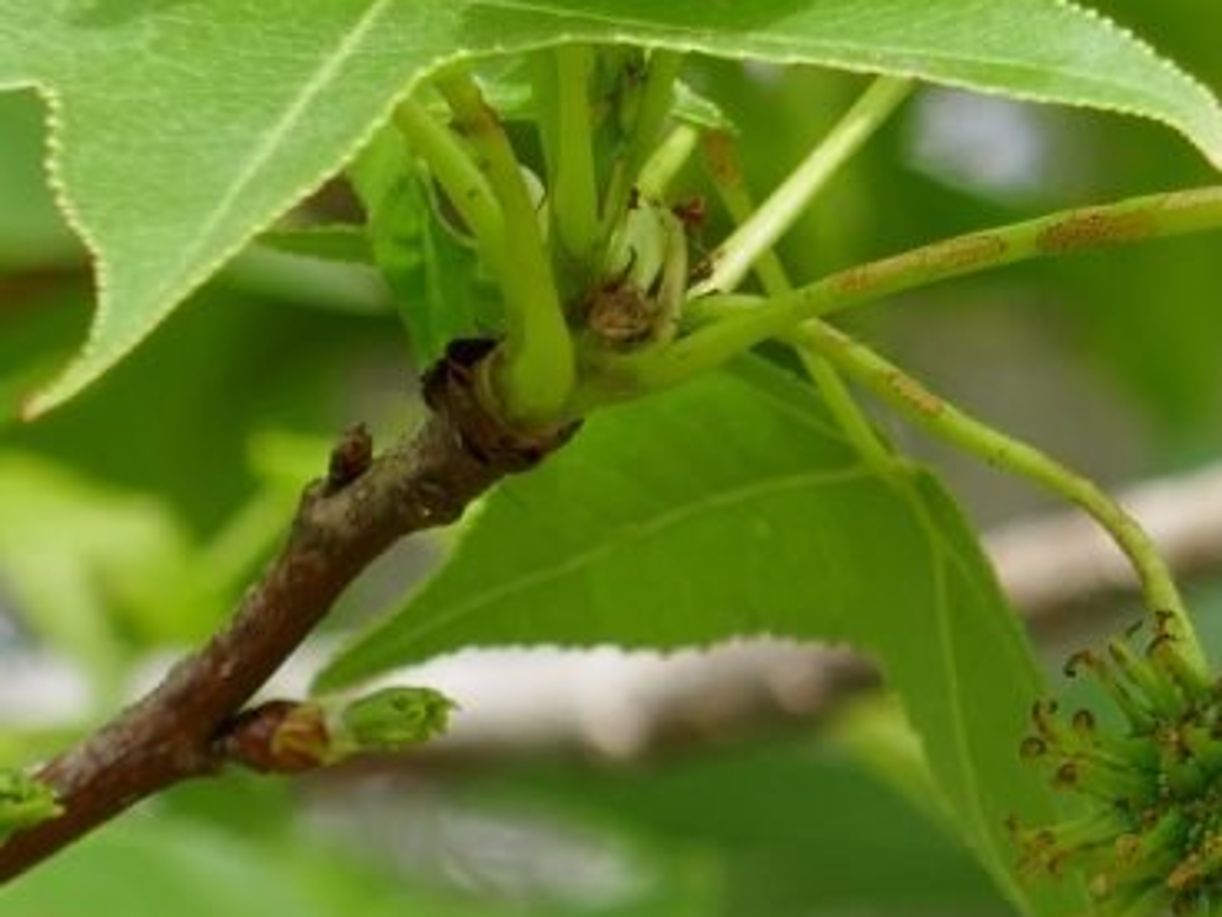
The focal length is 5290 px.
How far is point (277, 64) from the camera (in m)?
0.26
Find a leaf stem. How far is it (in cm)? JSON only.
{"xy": [1041, 244], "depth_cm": 28.2}
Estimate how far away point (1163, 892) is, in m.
0.30
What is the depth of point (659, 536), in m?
0.32
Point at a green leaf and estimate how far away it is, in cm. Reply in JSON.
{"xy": [748, 569], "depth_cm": 32.4}
